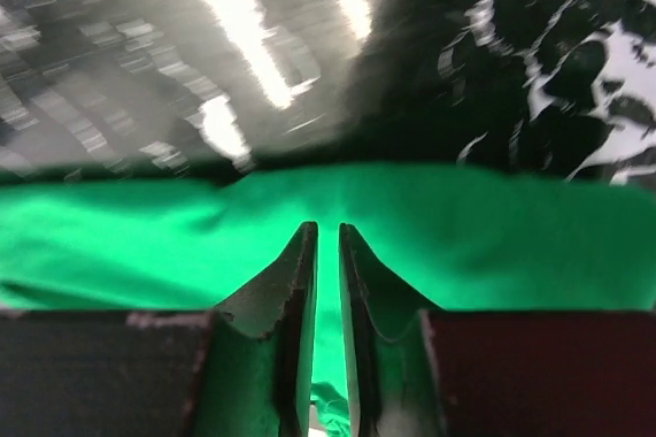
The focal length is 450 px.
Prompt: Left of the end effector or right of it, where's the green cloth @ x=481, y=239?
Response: right

